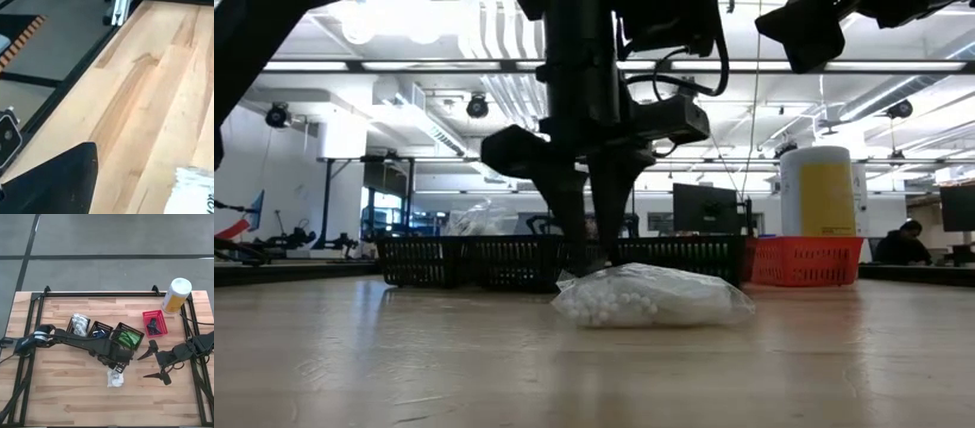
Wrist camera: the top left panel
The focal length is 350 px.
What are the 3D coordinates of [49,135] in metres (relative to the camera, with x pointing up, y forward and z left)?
(-0.033, 0.430, 0.064)

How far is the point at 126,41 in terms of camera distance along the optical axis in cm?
56.9

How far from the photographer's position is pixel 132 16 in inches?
25.07

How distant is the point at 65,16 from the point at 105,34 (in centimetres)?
216.9

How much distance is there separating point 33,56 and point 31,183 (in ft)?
7.42

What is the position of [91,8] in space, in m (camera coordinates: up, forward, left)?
(0.758, 2.746, 0.113)

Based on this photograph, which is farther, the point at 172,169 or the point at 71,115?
the point at 71,115

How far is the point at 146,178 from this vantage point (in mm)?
357

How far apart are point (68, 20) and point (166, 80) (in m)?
2.25

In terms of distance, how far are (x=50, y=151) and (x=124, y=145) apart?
8.1 centimetres

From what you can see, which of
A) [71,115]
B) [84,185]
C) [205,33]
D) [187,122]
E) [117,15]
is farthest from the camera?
[117,15]

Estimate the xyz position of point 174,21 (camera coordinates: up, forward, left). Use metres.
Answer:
(0.151, 0.603, -0.119)

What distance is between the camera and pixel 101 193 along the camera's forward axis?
1.157ft

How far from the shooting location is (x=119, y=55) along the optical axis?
54.0 centimetres

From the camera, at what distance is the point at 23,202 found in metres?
0.07

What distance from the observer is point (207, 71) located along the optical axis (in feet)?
1.56

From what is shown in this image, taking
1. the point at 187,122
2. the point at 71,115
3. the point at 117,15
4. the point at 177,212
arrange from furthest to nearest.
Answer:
1. the point at 117,15
2. the point at 71,115
3. the point at 187,122
4. the point at 177,212

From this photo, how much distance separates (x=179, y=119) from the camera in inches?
16.27

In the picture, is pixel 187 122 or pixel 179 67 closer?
pixel 187 122

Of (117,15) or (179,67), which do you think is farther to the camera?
(117,15)

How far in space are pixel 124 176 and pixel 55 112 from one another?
14.1 centimetres

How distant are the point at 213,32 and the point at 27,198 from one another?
538 millimetres

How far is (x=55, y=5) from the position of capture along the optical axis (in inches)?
112.13
